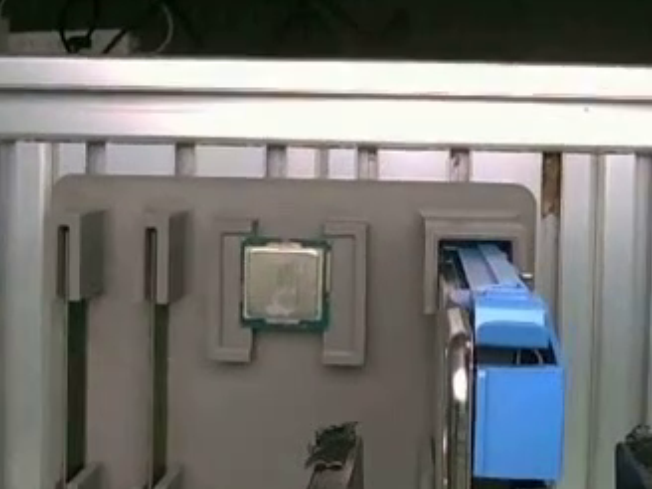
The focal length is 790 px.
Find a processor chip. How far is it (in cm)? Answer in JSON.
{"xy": [283, 273], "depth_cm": 32.2}
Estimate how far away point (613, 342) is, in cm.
34.0
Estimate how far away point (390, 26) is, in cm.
117.2
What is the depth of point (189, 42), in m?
1.185
